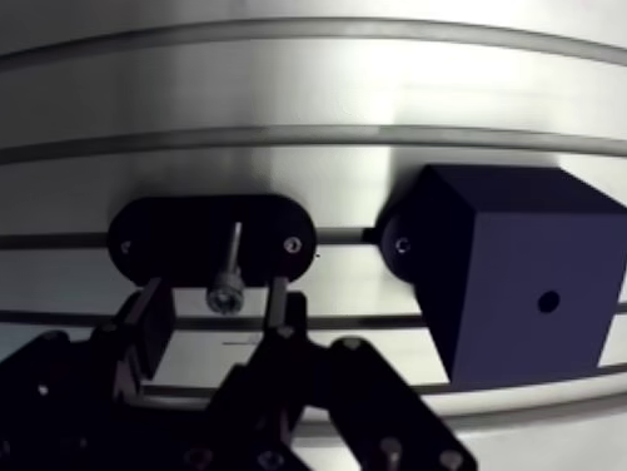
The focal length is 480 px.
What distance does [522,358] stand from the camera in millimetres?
181

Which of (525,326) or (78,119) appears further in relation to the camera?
(78,119)

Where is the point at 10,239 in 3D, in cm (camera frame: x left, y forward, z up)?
(17.7, 24.0, -0.1)

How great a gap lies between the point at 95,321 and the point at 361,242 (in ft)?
0.52

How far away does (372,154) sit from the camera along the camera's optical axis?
222mm

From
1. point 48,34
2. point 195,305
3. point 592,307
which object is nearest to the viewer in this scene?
point 592,307

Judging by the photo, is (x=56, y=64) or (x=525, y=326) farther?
(x=56, y=64)

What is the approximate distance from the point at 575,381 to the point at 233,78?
280 millimetres

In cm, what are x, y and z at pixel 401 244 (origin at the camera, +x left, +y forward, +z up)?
(-4.2, 22.7, -0.4)

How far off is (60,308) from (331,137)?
0.592 ft

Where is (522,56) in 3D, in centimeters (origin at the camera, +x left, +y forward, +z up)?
(-10.0, 20.3, 8.6)

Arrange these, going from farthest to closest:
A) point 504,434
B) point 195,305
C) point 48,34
point 504,434, point 195,305, point 48,34

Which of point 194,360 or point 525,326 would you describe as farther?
point 194,360

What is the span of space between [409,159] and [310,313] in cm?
9.5

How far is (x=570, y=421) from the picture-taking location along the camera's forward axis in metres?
0.28

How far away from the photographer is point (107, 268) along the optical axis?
240 millimetres

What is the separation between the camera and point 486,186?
0.619 ft

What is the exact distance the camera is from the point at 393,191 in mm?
228

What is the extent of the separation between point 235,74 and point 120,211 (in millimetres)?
88

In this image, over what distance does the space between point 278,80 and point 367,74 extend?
0.131 feet

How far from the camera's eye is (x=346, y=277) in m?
0.24

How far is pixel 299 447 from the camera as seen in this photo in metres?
0.27

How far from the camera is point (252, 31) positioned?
0.20 metres
